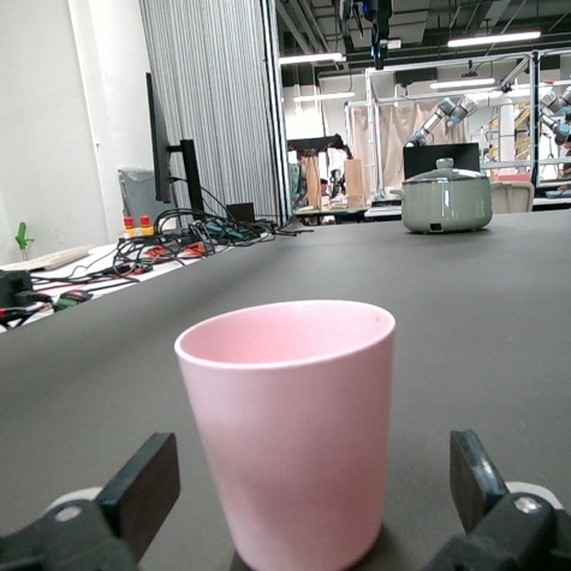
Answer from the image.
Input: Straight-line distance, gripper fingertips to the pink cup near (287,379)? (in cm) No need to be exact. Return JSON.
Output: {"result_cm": 5}
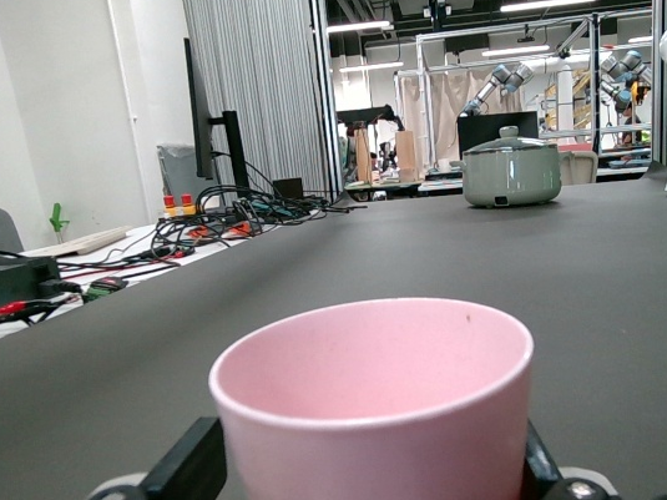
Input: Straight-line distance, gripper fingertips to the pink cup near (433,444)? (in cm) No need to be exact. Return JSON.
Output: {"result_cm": 8}
